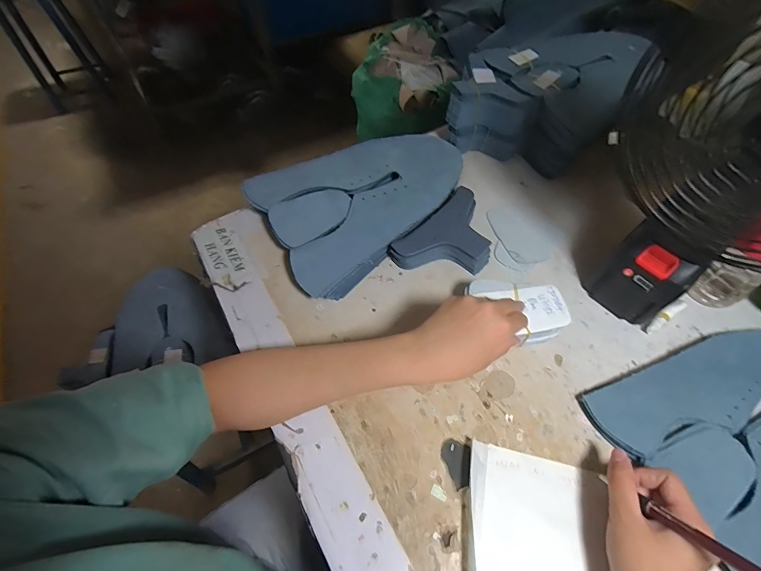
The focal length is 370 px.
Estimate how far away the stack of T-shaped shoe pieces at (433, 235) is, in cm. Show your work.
Edge pixels: (393, 261), (473, 193)
Physical span ≈ 13.5 cm
Apparent span = √((473 − 393)² + (261 − 193)²) = 105 px
Depth = focal length × physical span ÷ apparent span = 370 × 13.5 ÷ 105 = 47.6 cm
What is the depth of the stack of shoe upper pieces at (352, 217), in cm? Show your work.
Edge pixels: (283, 246), (455, 147)
Physical span ≈ 27.0 cm
Apparent span = √((455 − 283)² + (246 − 147)²) = 198 px
Depth = focal length × physical span ÷ apparent span = 370 × 27.0 ÷ 198 = 50.5 cm
